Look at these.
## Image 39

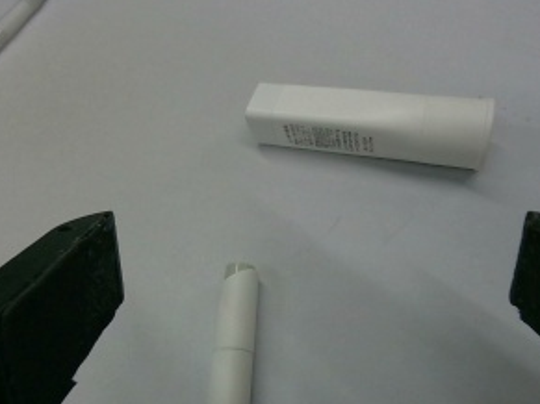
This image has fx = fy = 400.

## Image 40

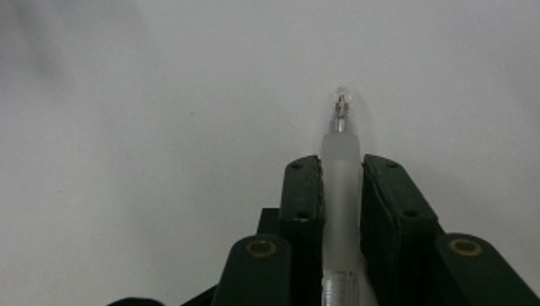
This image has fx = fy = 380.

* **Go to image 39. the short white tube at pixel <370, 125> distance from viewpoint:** 14.0 centimetres.
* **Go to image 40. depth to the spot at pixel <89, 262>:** 12.3 centimetres.
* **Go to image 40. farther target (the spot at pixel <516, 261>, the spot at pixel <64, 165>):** The spot at pixel <64, 165>.
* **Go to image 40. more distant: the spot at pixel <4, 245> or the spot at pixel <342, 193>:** The spot at pixel <4, 245>.
